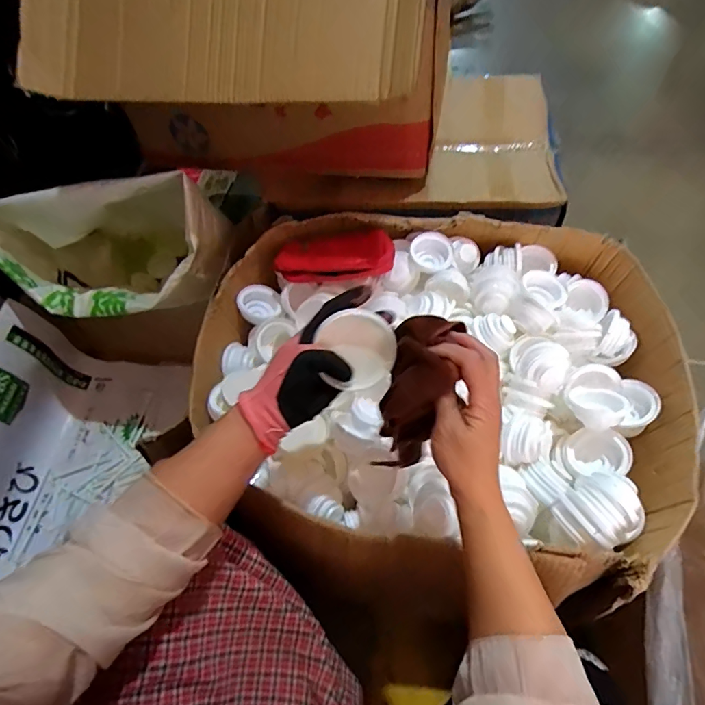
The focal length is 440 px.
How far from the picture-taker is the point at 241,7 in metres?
0.645

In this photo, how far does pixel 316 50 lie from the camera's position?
64.5 cm

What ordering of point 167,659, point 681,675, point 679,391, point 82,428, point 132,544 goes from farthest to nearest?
point 82,428 > point 679,391 > point 681,675 > point 167,659 > point 132,544

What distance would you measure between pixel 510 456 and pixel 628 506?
0.469 feet

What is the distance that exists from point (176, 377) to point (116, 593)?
712 millimetres

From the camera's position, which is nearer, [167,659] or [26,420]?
[167,659]

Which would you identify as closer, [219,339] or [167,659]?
[167,659]

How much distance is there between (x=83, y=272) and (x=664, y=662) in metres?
1.220

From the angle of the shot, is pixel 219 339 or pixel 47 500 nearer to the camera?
pixel 219 339

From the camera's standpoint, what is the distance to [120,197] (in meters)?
0.736

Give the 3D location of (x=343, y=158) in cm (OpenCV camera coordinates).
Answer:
(-1.7, -36.5, 83.3)

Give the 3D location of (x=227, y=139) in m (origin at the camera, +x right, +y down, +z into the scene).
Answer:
(-0.212, -0.360, 0.750)

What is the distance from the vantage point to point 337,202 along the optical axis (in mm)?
934

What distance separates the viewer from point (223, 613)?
1.469 ft

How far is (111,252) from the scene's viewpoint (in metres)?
1.018

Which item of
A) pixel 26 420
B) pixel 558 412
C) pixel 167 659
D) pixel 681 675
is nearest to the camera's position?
pixel 167 659

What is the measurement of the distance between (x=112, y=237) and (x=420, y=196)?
2.245 feet

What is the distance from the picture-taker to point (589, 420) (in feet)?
1.934

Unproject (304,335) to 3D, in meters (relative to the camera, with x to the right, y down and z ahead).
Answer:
(-0.047, -0.017, 0.436)

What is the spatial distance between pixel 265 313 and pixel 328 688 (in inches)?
20.20

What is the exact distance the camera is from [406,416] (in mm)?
397

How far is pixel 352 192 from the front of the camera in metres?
0.911

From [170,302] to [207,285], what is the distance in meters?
0.070
